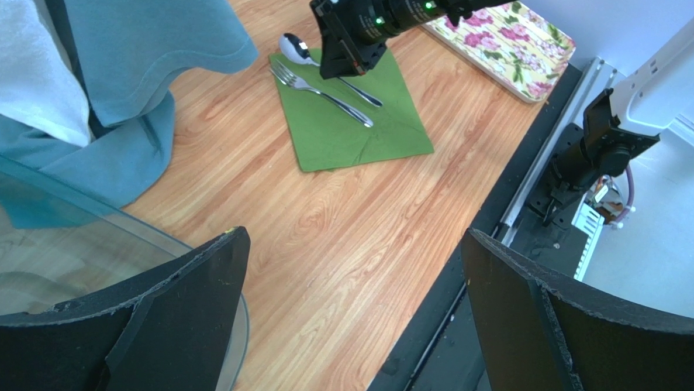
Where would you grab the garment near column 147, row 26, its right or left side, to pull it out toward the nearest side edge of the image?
left
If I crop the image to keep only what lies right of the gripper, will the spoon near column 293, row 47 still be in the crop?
no
